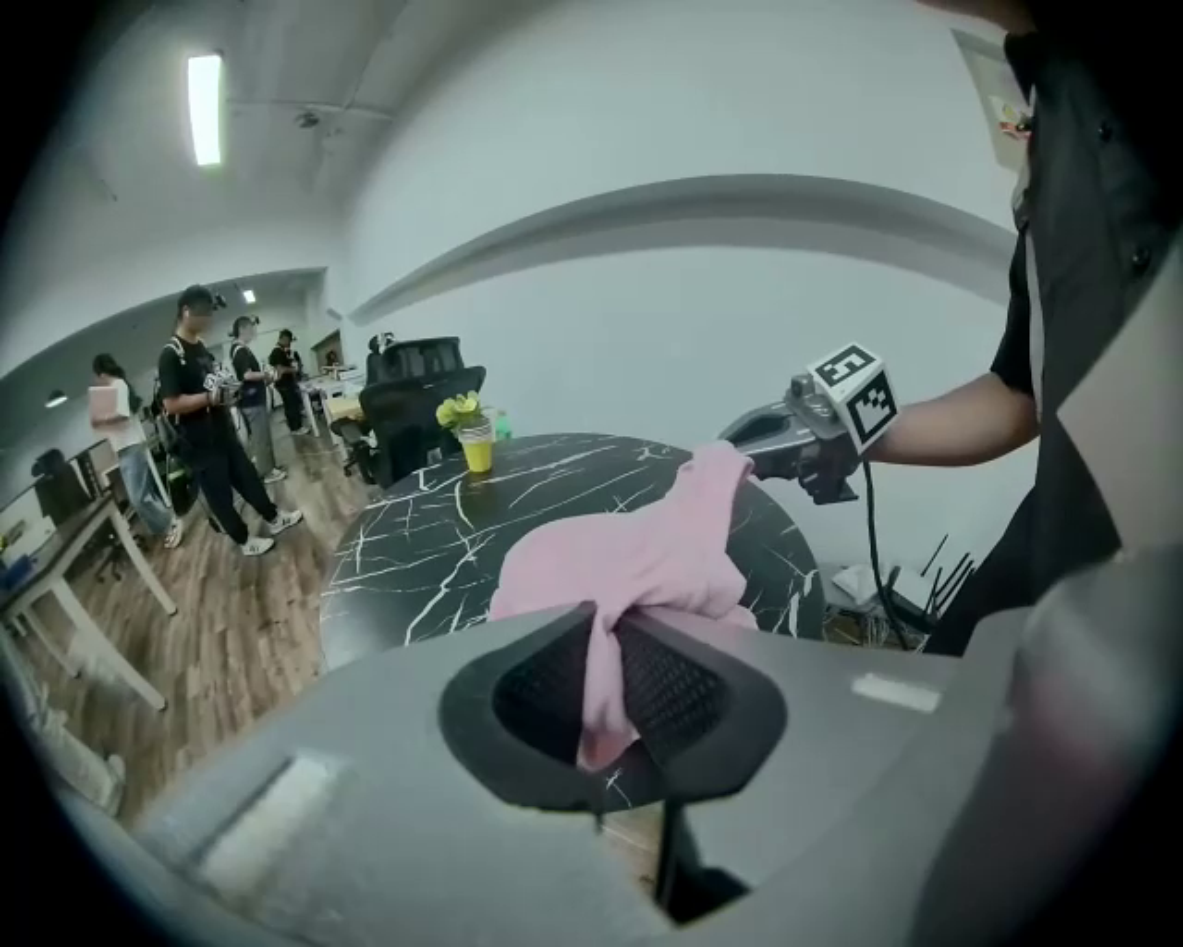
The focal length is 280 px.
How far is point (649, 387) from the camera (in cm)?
101.9
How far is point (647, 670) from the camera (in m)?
0.08
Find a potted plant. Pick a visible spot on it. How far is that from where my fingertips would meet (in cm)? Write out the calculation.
Where the fingertips would meet: pixel (615, 593), depth ≈ 11.0 cm
Potted plant: pixel (463, 415), depth ≈ 54.4 cm
Forward = object depth - fingertip depth = 54.4 - 11.0 = 43.4 cm
Right of the fingertips ≈ -28.5 cm
Down from the fingertips ≈ -15.8 cm
Total distance = √(forward² + right² + down²) = √(43.4² + (-28.5)² + (-15.8)²) = 54.3 cm
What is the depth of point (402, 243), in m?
1.37
